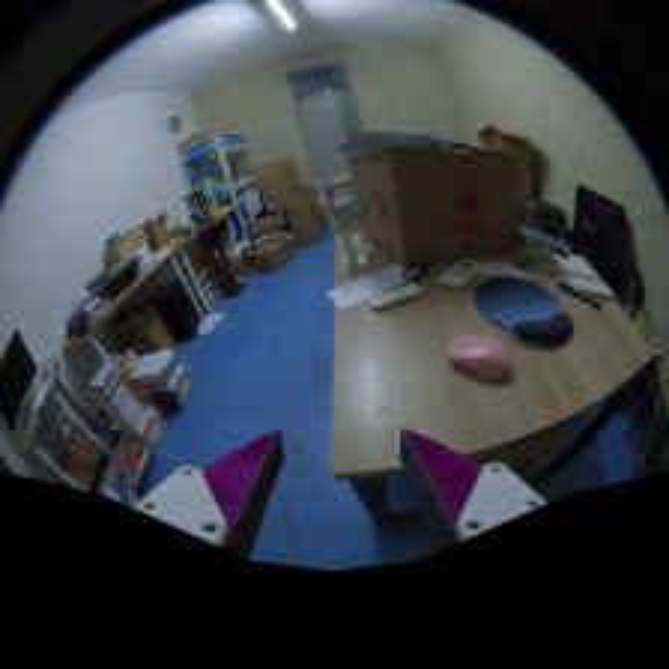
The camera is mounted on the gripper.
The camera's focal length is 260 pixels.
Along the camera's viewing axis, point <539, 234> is 67.8 centimetres out.
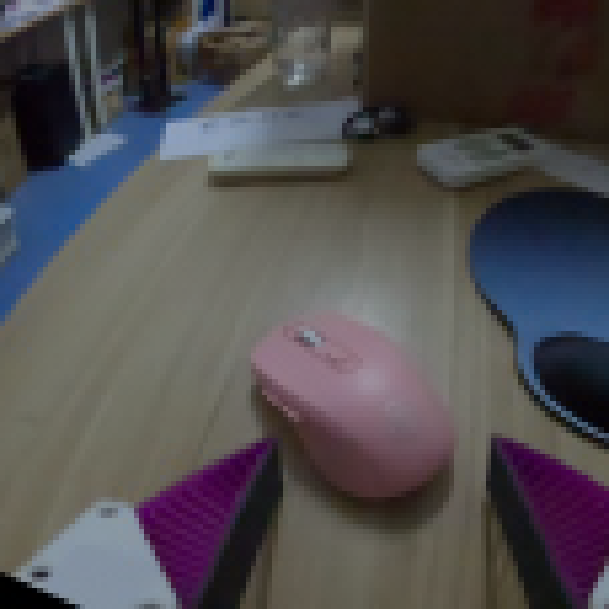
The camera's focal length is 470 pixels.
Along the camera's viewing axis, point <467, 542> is 17.5 centimetres out.
